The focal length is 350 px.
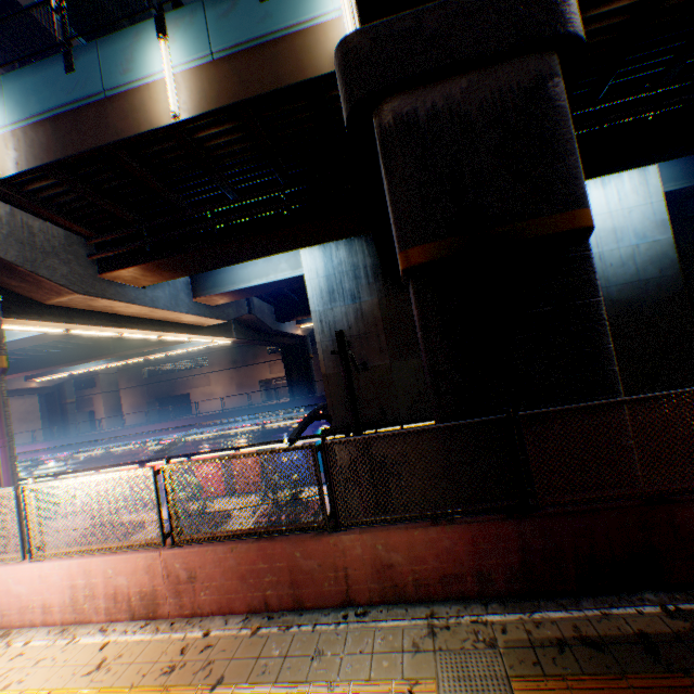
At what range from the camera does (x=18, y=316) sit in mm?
10648

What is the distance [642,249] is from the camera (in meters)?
14.1

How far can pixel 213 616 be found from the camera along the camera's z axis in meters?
4.96

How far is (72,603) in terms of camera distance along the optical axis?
17.7 feet

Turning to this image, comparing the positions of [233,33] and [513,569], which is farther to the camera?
[233,33]

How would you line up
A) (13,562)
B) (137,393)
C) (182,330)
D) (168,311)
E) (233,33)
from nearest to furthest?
(13,562) → (233,33) → (168,311) → (182,330) → (137,393)

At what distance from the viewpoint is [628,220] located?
559 inches

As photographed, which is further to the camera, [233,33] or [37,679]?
[233,33]

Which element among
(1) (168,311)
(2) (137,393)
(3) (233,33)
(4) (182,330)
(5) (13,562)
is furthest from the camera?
(2) (137,393)

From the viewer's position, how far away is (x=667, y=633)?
3504 mm

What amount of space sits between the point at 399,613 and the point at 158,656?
10.3 ft

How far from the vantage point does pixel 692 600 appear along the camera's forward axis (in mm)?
3834

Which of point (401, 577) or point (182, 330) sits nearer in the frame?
point (401, 577)

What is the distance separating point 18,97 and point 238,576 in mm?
12070

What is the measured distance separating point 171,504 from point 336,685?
313 centimetres

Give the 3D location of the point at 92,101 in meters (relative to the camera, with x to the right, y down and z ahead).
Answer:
(-6.05, -5.84, 8.25)

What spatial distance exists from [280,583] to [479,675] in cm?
264

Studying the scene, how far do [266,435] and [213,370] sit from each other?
27.3m

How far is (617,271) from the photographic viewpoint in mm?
14242

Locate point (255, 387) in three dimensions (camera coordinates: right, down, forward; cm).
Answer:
(-1357, 602, 5138)

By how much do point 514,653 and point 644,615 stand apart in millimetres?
1527

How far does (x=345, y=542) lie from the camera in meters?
4.69

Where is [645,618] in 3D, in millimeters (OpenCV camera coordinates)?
(3205, 2914, 3723)
